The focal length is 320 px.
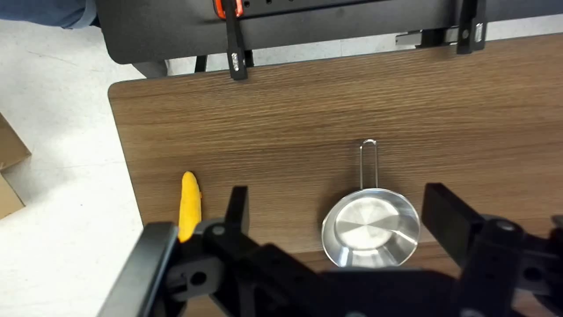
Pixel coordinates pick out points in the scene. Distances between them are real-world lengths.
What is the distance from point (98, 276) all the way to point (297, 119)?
4.518 ft

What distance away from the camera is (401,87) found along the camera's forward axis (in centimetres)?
40.3

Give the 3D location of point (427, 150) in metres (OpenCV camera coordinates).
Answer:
(0.193, -0.012, 0.430)

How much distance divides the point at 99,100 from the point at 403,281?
1.247m

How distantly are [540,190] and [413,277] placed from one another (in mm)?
478

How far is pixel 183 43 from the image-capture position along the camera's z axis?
39.1cm

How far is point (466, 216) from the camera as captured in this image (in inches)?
4.99

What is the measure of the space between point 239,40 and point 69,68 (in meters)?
0.992

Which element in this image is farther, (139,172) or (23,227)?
(23,227)

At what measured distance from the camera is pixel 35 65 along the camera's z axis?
1.080 m

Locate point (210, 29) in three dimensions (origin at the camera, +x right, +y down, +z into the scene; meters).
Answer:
(-0.086, -0.155, 0.385)

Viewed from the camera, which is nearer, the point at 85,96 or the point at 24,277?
the point at 85,96

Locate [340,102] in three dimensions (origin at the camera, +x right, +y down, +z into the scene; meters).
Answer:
(0.074, -0.072, 0.410)

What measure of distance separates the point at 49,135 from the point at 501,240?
4.611ft

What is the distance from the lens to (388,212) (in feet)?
1.483

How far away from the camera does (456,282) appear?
7.9 centimetres

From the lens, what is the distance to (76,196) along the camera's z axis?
1.253 m

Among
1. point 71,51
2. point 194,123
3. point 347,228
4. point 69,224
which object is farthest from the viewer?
point 69,224

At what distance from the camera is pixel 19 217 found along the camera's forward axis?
4.217 feet

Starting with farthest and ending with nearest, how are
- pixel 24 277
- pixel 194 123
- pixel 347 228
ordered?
pixel 24 277 → pixel 347 228 → pixel 194 123

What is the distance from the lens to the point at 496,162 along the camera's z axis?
0.434 metres

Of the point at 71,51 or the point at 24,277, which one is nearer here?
the point at 71,51

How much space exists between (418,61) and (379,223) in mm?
222
